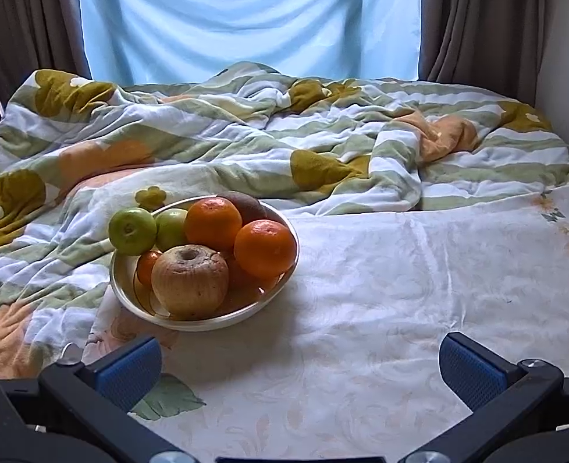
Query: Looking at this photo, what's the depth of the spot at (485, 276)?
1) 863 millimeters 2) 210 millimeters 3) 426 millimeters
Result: 3) 426 millimeters
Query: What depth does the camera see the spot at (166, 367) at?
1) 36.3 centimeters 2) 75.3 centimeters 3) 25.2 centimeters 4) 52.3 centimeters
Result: 1) 36.3 centimeters
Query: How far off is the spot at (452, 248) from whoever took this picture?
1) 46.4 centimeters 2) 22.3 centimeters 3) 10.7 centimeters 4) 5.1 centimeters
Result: 1) 46.4 centimeters
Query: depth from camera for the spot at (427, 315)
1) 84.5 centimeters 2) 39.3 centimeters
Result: 2) 39.3 centimeters
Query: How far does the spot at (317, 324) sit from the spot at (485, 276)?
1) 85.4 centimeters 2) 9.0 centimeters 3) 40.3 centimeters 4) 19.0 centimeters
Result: 4) 19.0 centimeters
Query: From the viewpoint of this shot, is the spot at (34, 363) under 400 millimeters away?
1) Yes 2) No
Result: 2) No
